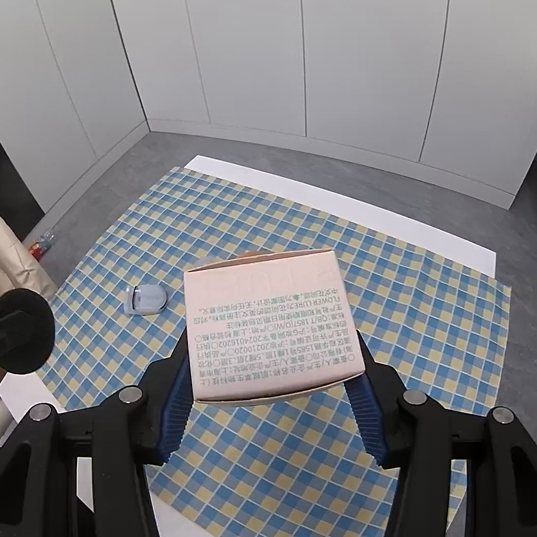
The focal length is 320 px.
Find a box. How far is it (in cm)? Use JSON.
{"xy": [271, 331], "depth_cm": 9.1}
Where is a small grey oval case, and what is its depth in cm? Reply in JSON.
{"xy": [143, 299], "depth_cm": 37.0}
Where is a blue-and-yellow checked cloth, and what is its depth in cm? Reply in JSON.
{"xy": [283, 480], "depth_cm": 24.8}
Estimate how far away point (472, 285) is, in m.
0.36
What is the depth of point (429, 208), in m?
1.07
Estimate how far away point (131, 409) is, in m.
0.07
